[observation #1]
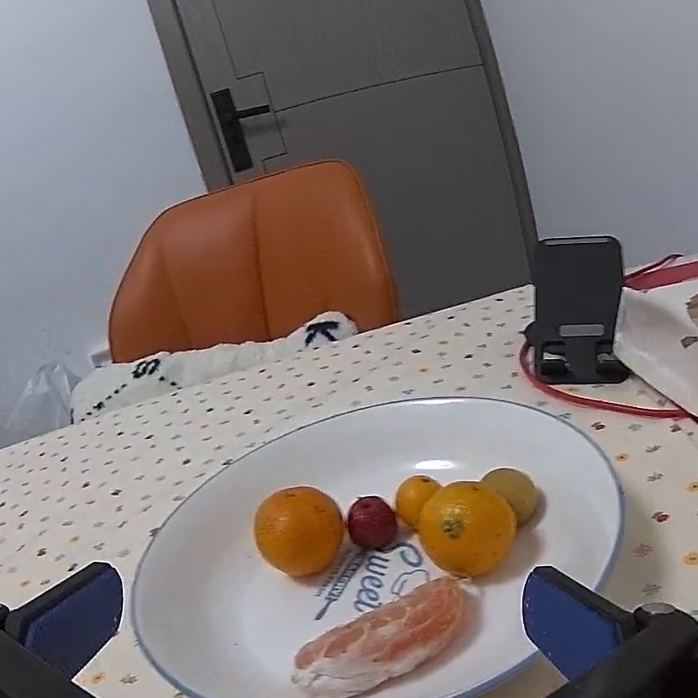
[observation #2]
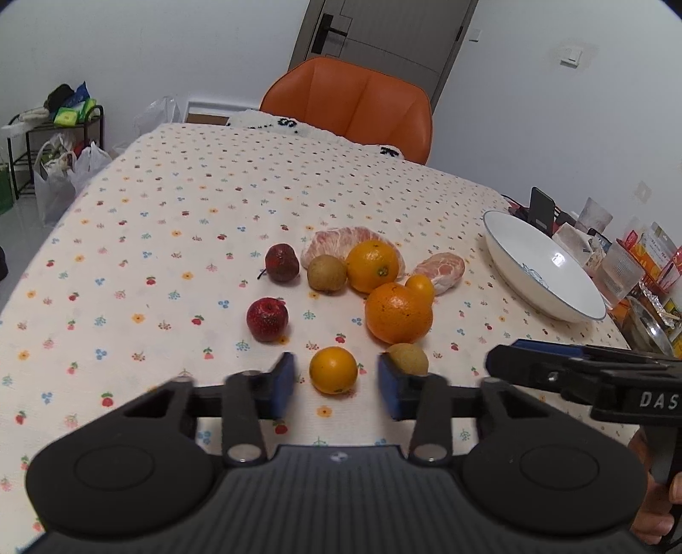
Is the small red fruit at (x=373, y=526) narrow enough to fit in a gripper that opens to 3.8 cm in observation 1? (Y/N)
Y.
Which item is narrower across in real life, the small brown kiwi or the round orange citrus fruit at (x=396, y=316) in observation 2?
The small brown kiwi.
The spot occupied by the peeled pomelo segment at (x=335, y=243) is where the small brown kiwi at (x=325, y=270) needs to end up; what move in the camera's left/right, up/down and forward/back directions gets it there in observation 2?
0.6 cm to the right / 2.3 cm up / 3.4 cm forward.
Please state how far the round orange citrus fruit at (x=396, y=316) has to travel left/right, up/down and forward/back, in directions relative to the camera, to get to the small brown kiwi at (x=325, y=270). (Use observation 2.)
4.3 cm to the left / 2.9 cm up / 3.0 cm forward.
